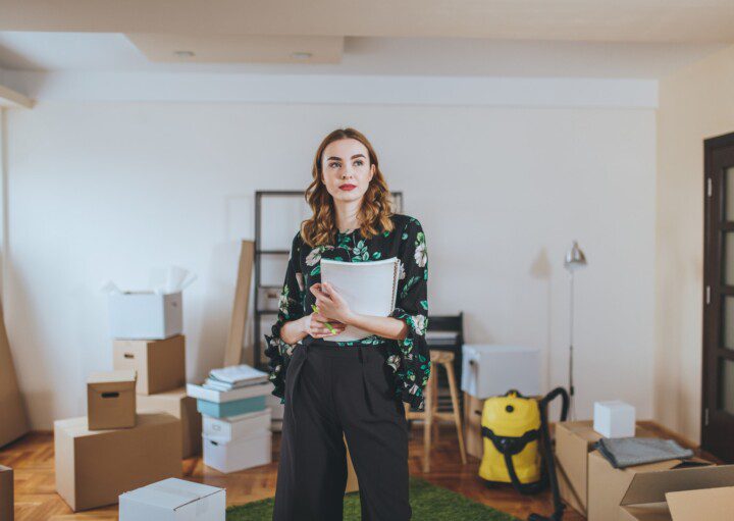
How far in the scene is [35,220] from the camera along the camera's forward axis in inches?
161

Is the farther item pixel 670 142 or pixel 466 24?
pixel 670 142

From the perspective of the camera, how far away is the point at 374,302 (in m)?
1.42

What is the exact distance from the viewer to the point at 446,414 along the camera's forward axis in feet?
11.8

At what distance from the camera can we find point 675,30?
278 centimetres

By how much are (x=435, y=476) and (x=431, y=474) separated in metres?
0.04

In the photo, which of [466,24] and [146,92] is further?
[146,92]

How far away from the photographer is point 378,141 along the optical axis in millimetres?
4180

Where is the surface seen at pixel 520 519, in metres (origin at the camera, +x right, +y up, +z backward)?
(0.72, -1.21, -2.75)

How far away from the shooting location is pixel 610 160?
14.0 ft

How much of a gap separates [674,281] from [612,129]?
3.82 ft

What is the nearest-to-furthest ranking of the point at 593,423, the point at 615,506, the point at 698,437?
the point at 615,506, the point at 593,423, the point at 698,437

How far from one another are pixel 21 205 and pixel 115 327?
49.4 inches

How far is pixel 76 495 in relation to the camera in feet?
9.16

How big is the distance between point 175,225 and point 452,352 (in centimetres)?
212

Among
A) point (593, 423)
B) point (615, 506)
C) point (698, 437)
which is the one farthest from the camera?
point (698, 437)

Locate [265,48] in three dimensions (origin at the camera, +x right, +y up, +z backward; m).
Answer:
(-0.58, 1.22, -3.38)

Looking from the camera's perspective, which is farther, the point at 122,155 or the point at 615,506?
the point at 122,155

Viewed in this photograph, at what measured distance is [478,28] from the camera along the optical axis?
2703 millimetres

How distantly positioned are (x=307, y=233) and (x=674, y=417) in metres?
3.58

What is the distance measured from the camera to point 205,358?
4145mm

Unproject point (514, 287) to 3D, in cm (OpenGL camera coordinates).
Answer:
(106, -19, -425)

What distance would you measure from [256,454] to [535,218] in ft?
8.15
